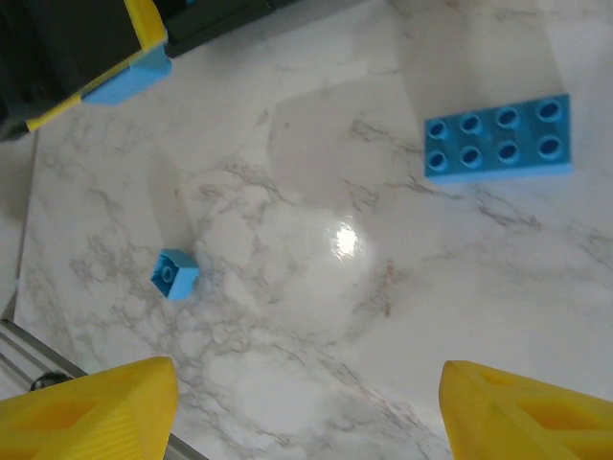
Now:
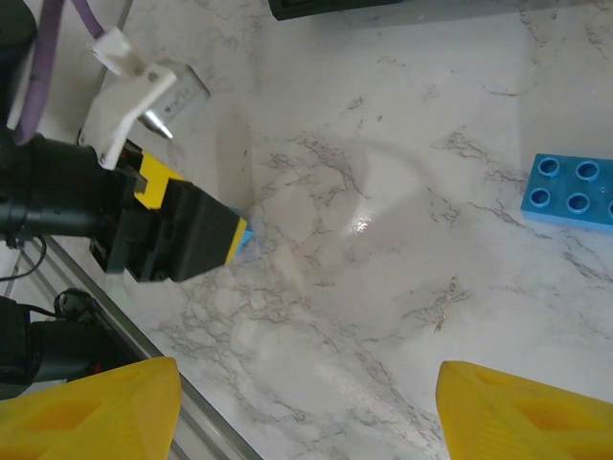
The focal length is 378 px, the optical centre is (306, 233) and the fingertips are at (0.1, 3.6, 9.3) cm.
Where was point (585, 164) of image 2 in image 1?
[468, 118]
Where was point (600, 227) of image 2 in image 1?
[499, 174]
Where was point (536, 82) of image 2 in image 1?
[413, 54]
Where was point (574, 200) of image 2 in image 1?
[467, 155]
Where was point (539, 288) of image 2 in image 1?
[466, 249]
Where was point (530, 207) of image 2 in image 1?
[432, 172]
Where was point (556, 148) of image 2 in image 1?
[442, 110]
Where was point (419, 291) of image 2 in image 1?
[361, 283]
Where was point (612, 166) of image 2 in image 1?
[489, 114]
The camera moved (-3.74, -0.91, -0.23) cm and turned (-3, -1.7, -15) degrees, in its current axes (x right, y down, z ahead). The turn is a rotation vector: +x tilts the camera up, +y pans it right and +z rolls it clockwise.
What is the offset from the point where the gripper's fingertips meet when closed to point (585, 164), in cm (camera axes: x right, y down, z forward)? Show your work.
Same point in image 1: (468, 118)
Lens distortion: small
Without the rotation = (468, 118) rotated by (3, 1.7, 15) degrees = (512, 143)
Disparity in x = 512 - 585 = -73 px
Pixels from centre = 512 - 306 = 206 px
Depth = (focal length * move right - pixels from centre * move ahead) / disparity = (378 * (-3.74) - 206 * (-0.23)) / (-73) = (-1413.72 - (-47.38)) / (-73) = -1366.34 / (-73) = 18.7 cm
Right of the camera ~ 14.0 cm
Down from the camera ~ -3.4 cm
From the fingertips = (right, down, depth) - fingertips = (14.0, -3.4, 18.7) - (0.1, 3.6, 9.3) = (13.9, -7.0, 9.4) cm
If I closed now, would that point be between the fingertips? no
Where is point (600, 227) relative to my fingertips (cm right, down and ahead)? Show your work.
Same point in image 1: (499, 174)
Lens distortion: small
Without the rotation = (499, 174) rotated by (3, 1.7, 15) degrees = (526, 208)
Disparity in x = 526 - 600 = -74 px
Pixels from centre = 526 - 306 = 220 px
Depth = (focal length * move right - pixels from centre * move ahead) / disparity = (378 * (-3.74) - 220 * (-0.23)) / (-74) = (-1413.72 - (-50.6)) / (-74) = -1363.12 / (-74) = 18.4 cm
Right of the camera ~ 14.5 cm
Down from the camera ~ -0.3 cm
From the fingertips = (right, down, depth) - fingertips = (14.5, -0.3, 18.4) - (0.1, 3.6, 9.3) = (14.4, -3.9, 9.1) cm
If I closed now, would that point be between the fingertips? no
